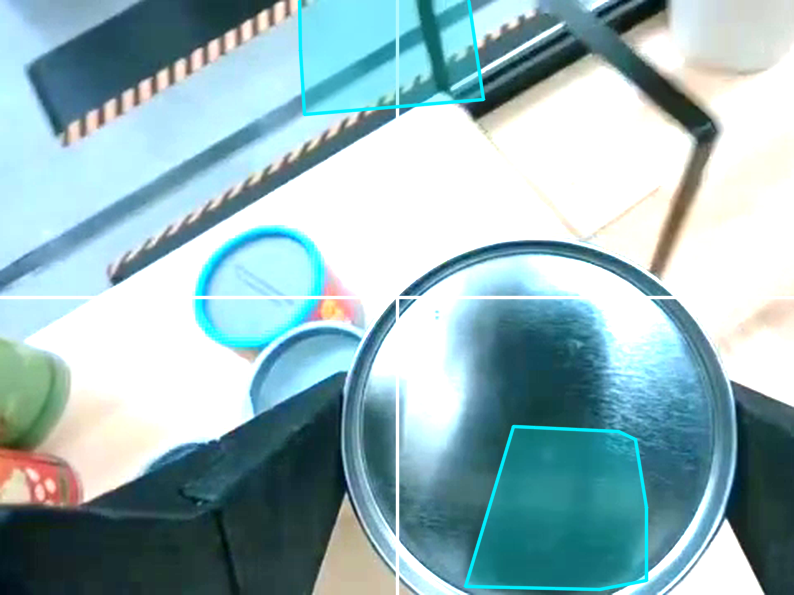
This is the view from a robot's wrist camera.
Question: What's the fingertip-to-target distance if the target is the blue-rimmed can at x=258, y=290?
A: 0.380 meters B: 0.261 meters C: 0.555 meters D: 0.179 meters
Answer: D

